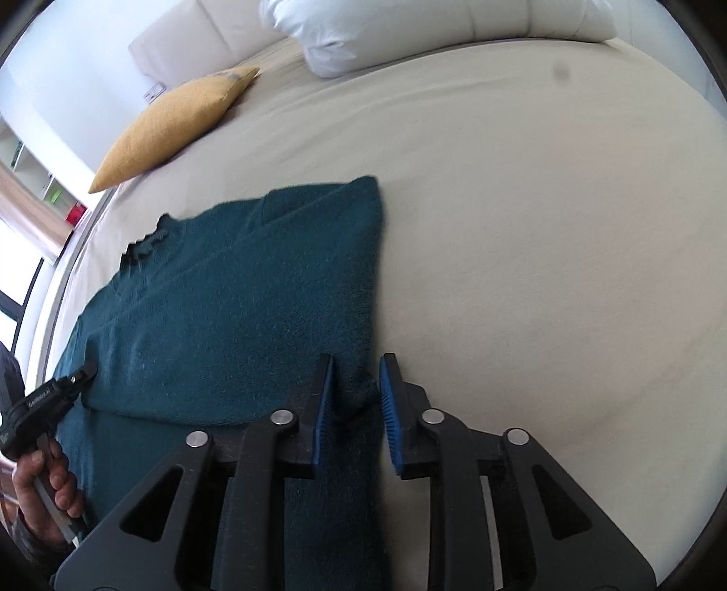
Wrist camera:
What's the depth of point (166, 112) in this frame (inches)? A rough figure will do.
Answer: 17 in
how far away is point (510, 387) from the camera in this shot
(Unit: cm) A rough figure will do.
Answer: 10 cm
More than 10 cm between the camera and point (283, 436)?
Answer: nope
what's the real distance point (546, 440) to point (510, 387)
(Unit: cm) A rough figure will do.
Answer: 3 cm
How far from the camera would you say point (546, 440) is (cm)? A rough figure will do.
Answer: 8 cm
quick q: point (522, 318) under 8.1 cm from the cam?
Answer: nope
